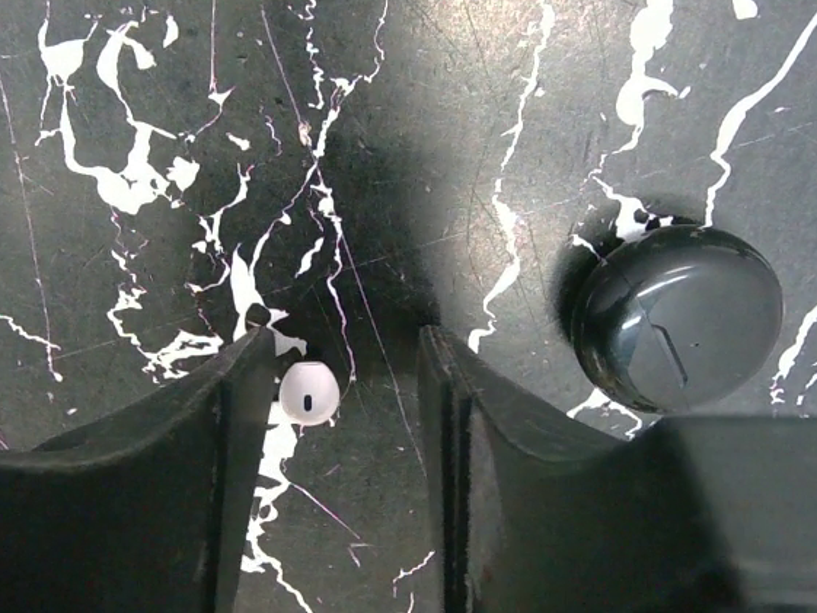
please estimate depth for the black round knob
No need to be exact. 0.13 meters
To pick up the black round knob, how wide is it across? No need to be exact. 0.05 meters
